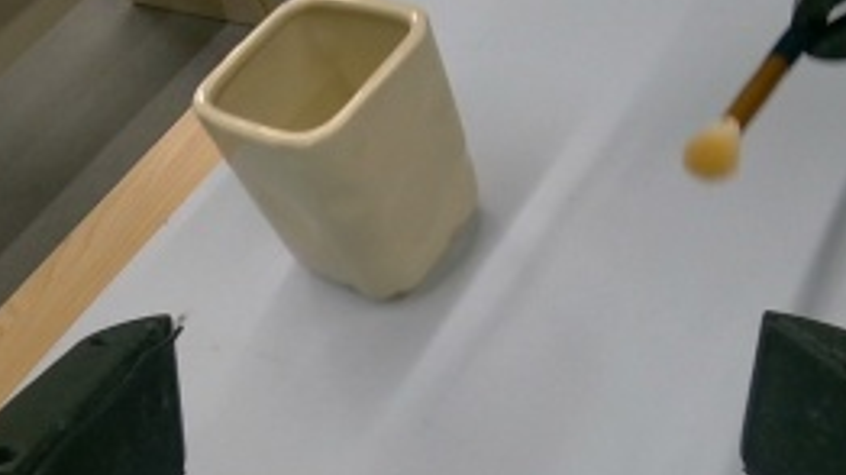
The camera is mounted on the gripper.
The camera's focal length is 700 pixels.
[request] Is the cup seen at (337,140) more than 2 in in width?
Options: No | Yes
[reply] Yes
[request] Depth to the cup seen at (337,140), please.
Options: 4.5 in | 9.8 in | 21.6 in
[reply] 9.8 in
